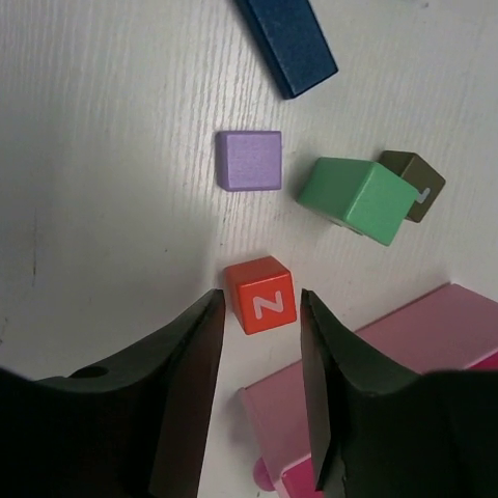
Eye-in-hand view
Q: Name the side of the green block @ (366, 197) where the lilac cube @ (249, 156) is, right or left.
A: left
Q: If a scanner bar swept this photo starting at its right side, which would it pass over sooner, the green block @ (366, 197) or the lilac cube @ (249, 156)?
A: the green block
